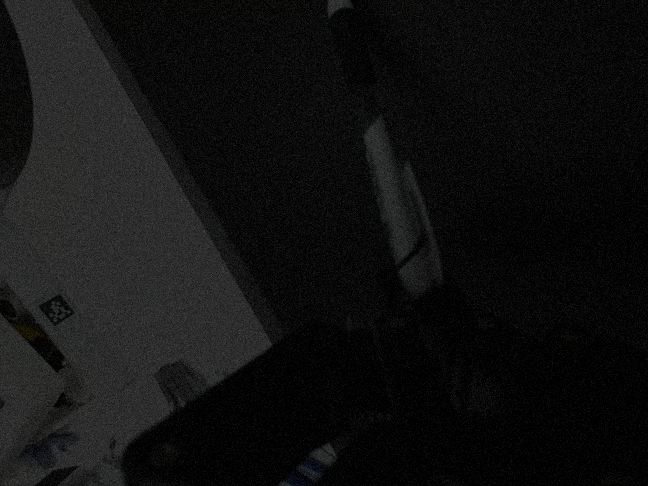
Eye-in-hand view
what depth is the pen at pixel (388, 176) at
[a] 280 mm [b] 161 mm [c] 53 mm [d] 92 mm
[b] 161 mm
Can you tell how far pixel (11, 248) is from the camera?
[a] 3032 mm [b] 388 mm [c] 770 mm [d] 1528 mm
[b] 388 mm
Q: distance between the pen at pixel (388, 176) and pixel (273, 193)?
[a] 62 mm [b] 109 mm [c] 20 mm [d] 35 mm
[b] 109 mm
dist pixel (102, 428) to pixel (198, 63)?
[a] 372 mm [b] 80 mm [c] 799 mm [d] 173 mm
[a] 372 mm
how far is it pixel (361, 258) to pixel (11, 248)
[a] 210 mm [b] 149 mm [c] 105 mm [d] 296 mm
[d] 296 mm
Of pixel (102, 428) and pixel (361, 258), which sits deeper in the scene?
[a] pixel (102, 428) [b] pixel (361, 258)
[a] pixel (102, 428)
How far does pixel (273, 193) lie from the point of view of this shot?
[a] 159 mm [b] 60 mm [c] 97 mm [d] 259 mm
[d] 259 mm
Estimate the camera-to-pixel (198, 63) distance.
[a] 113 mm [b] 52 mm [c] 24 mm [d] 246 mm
[d] 246 mm
